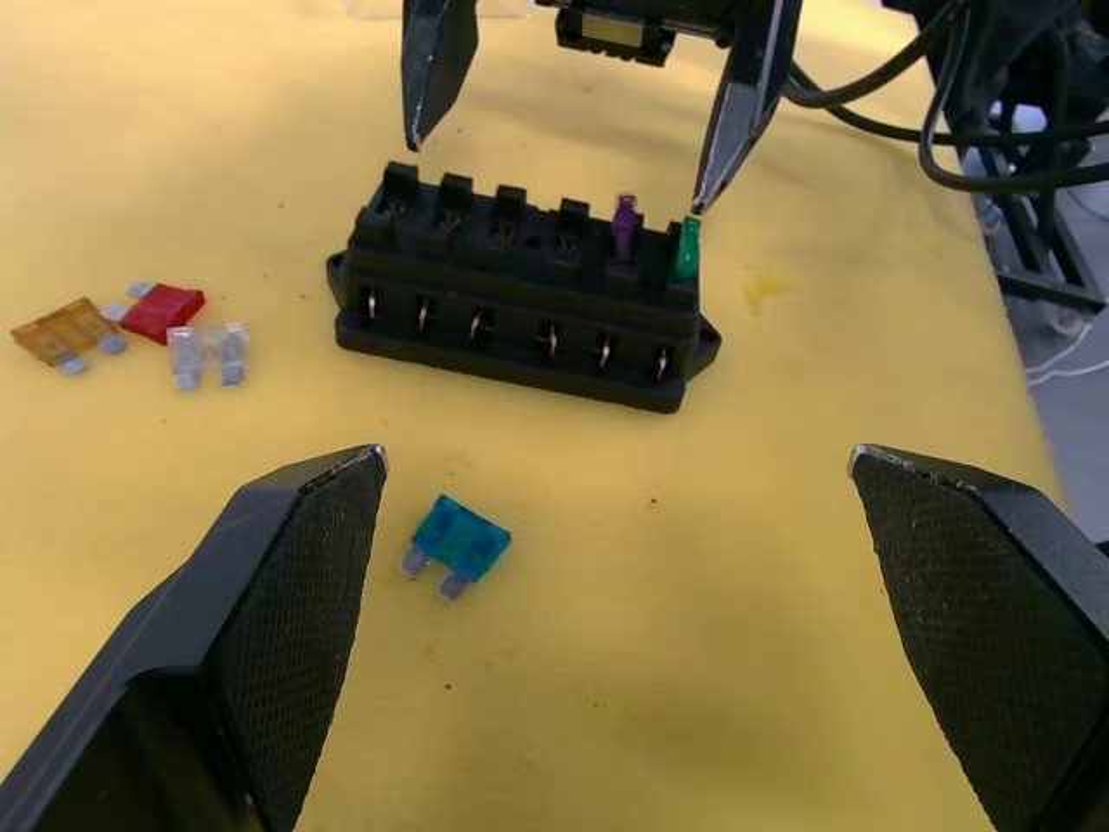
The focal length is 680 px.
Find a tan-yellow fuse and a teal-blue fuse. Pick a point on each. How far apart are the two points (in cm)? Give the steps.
Tan-yellow fuse: at (64, 330), depth: about 16.6 cm
Teal-blue fuse: at (458, 539), depth: about 14.1 cm
Gap across the image: about 11.1 cm
Depth gap = 16.6 - 14.1 = 2.5 cm
Total distance = sqrt(gap across the image^2 + depth gap^2) = sqrt(11.1^2 + 2.5^2) = 11.4 cm
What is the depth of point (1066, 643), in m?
0.060
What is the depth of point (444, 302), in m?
0.176
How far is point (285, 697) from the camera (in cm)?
6.7
